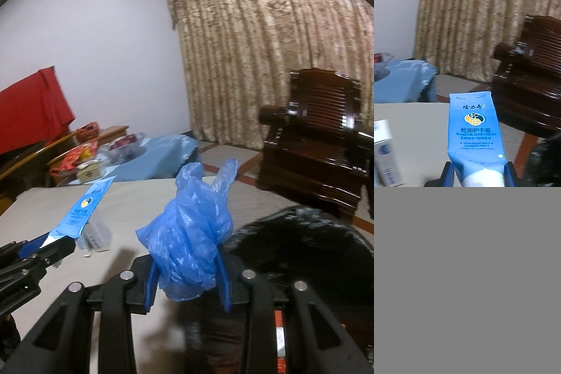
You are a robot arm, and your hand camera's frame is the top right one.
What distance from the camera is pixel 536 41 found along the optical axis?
1.63 meters

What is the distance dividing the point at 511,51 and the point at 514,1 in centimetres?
98.8

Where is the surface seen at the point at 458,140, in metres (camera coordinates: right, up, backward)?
(-0.008, -0.037, -0.132)

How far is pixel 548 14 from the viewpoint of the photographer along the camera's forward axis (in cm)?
160.4

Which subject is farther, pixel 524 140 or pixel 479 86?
pixel 479 86

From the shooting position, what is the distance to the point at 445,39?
2.29m

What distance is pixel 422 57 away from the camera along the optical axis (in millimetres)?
2534

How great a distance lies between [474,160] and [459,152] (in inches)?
0.55

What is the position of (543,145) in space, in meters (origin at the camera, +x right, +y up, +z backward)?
(0.161, -0.106, -0.325)

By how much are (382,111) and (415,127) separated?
135 mm

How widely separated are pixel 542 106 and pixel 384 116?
107.9 centimetres

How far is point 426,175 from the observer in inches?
10.93

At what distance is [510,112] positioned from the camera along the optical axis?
1.31 meters

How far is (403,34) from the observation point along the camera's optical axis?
2.26 metres

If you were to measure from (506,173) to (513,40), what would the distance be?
78.84 inches

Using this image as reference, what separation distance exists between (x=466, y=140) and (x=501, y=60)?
1225 mm

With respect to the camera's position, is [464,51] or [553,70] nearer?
[553,70]

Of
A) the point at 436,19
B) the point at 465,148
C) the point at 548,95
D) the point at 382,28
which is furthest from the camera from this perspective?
the point at 436,19

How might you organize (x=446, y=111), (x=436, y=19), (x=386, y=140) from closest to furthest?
1. (x=386, y=140)
2. (x=446, y=111)
3. (x=436, y=19)

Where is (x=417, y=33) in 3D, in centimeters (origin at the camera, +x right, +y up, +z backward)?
(-76.7, 93.7, -246.0)

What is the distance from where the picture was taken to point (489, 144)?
0.13m

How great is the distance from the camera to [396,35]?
2.14 m

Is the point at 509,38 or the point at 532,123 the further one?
the point at 509,38
